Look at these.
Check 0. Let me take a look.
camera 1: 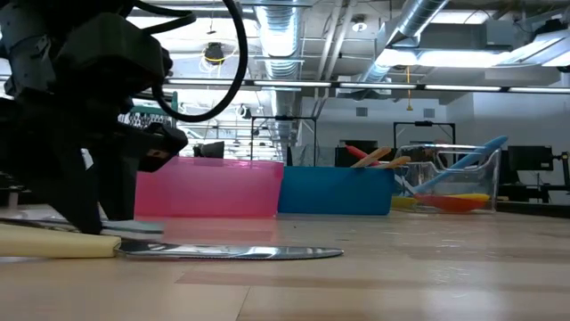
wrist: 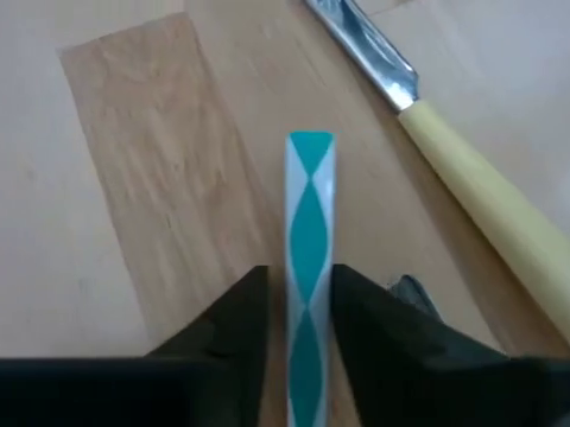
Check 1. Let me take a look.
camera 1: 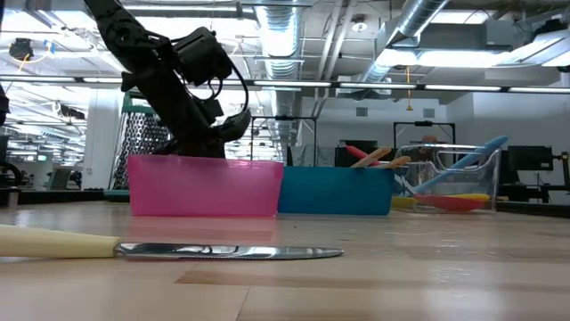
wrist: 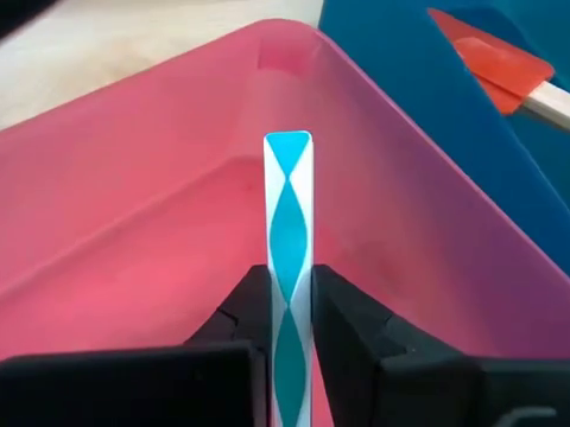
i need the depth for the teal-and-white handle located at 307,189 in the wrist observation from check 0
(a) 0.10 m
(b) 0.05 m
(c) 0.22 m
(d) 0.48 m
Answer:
(a) 0.10 m
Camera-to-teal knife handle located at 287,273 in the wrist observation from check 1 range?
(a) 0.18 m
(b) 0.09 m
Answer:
(b) 0.09 m
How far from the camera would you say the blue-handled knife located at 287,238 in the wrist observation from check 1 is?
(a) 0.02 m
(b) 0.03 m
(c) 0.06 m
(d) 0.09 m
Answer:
(d) 0.09 m
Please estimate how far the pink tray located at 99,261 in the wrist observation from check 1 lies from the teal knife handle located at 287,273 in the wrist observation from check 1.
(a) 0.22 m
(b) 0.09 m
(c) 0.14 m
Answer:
(b) 0.09 m
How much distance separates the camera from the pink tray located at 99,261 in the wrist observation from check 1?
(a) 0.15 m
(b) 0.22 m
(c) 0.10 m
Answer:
(a) 0.15 m
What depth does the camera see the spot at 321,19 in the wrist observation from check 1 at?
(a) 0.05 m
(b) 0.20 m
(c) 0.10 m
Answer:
(b) 0.20 m
